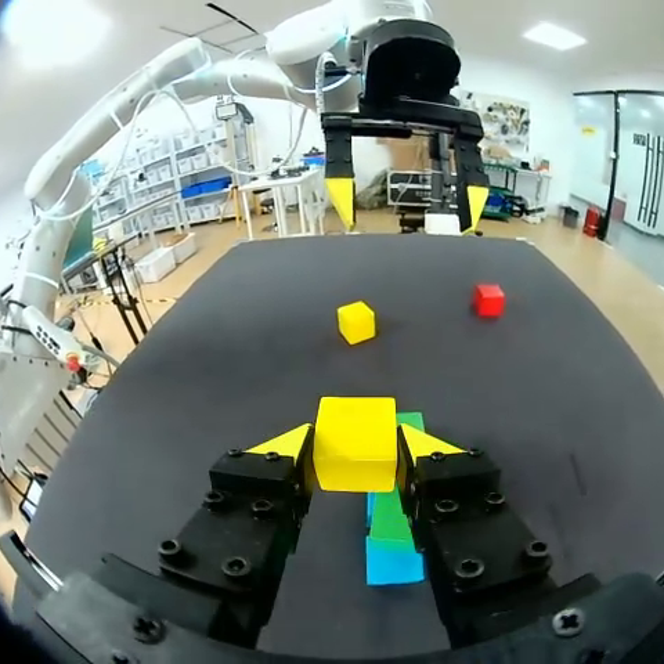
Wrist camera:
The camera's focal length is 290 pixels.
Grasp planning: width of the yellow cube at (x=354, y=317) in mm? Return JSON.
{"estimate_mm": 40}
